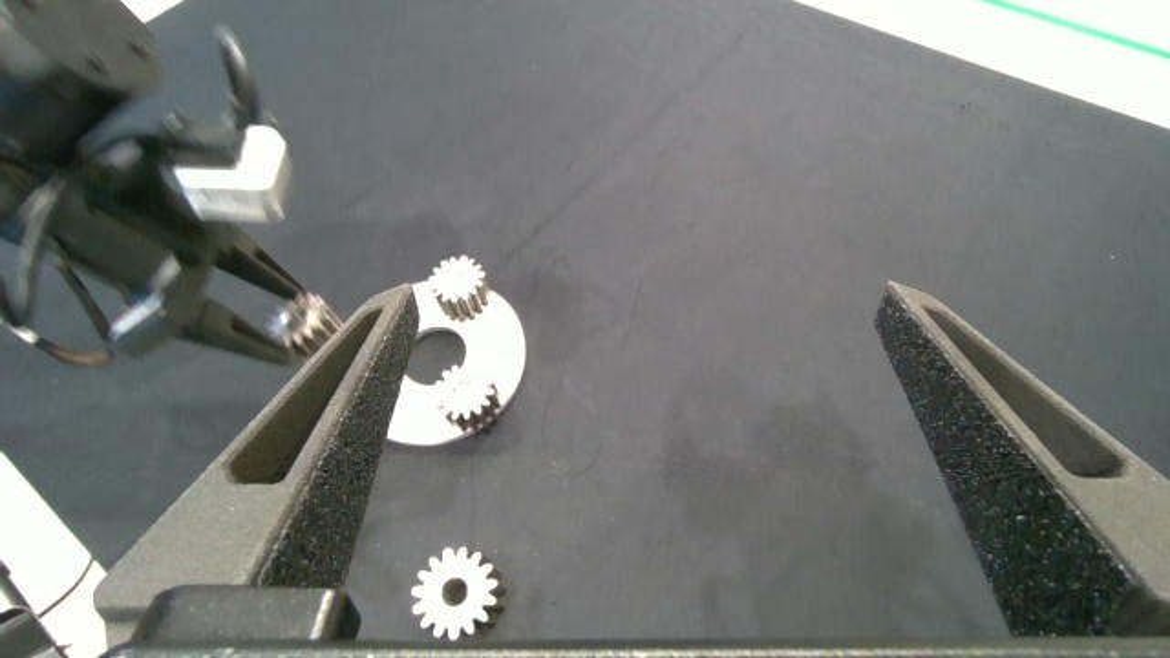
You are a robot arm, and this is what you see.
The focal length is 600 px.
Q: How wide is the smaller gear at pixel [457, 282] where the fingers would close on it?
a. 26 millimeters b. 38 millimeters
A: b.
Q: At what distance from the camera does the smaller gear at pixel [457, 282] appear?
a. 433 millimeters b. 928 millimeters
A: a.
